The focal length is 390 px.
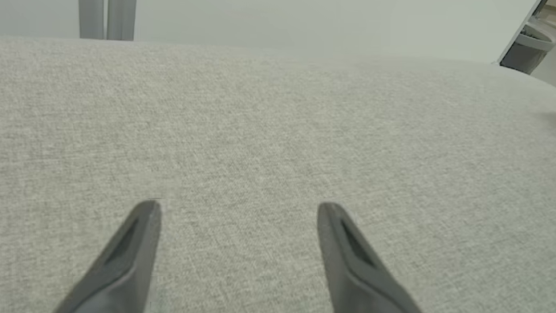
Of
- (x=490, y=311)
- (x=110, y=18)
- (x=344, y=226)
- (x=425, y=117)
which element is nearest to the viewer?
(x=344, y=226)

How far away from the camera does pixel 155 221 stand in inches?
3.67

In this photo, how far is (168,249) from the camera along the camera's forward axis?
0.131m

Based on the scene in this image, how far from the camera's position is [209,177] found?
6.68 inches

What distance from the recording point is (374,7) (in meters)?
0.776

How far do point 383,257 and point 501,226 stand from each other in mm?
84

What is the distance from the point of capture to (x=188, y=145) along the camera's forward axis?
18.4 centimetres

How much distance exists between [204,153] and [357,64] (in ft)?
0.763

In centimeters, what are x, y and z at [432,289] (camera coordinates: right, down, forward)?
(6.1, 5.2, 15.8)

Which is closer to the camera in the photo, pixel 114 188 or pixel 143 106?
pixel 114 188

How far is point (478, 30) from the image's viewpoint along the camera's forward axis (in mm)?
974

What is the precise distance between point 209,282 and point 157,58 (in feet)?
0.613

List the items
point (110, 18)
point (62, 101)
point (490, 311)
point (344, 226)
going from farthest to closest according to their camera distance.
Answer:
point (110, 18), point (62, 101), point (490, 311), point (344, 226)

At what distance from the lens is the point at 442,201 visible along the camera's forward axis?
210 mm

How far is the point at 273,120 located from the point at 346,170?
0.167 ft

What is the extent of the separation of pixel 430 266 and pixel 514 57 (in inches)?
43.69

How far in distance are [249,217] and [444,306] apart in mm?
82

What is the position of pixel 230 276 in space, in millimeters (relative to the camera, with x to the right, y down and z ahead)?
(-16, 41, 132)

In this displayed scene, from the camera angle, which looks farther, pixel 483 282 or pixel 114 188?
pixel 483 282

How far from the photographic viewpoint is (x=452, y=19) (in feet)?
2.978

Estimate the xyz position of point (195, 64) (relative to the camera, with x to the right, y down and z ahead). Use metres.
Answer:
(-0.057, -0.064, 0.273)

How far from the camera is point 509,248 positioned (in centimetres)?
19.7

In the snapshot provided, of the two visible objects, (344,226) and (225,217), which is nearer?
(344,226)
